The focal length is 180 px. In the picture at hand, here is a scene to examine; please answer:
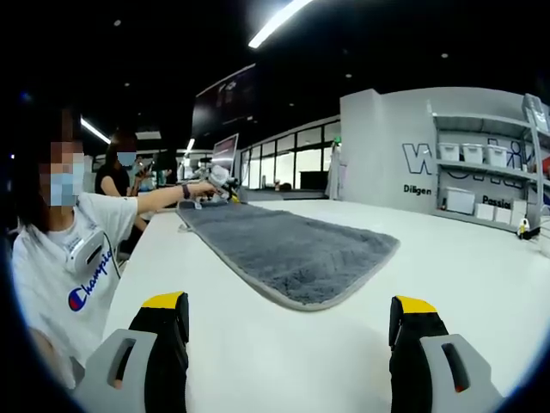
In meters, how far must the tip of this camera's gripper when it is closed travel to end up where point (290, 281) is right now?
0.054

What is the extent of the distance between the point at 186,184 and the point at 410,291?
30.41 inches

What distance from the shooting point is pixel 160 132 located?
4.096m

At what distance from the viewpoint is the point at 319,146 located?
423.7cm

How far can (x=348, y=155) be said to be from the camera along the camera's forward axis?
113.67 inches

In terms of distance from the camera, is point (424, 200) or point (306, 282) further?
point (424, 200)

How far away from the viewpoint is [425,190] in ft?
6.599

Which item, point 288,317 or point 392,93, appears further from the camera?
point 392,93

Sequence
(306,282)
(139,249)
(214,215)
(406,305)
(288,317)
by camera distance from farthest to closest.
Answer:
(214,215)
(139,249)
(306,282)
(288,317)
(406,305)

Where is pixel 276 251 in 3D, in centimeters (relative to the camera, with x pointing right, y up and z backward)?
(-1.4, -5.4, -26.9)

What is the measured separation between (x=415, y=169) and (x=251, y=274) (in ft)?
9.276

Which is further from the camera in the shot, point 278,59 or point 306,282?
point 278,59

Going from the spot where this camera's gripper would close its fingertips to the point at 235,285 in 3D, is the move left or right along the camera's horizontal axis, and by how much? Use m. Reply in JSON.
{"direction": "left", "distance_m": 0.066}

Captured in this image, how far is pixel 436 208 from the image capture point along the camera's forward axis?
1877mm

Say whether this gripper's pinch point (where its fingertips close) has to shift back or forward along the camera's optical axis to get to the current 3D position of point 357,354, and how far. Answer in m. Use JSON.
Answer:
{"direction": "back", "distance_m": 0.039}

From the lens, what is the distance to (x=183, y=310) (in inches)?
3.43

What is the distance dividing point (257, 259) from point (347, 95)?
11.573ft

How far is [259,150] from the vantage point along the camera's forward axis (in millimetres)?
5870

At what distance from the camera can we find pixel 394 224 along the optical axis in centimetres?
51.7

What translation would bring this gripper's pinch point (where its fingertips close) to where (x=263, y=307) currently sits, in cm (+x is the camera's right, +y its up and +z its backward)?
(-3.1, -2.6, -1.8)

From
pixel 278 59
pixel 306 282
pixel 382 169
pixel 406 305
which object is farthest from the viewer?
pixel 382 169

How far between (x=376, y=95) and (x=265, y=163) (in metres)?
4.191

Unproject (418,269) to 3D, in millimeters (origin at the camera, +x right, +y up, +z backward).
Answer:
(189, -77, -200)

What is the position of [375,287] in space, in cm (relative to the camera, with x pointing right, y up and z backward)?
(9.9, -7.9, -17.2)

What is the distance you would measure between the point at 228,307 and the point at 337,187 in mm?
2881

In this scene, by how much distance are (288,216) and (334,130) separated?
400.3 centimetres

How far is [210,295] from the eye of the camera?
6.11 inches
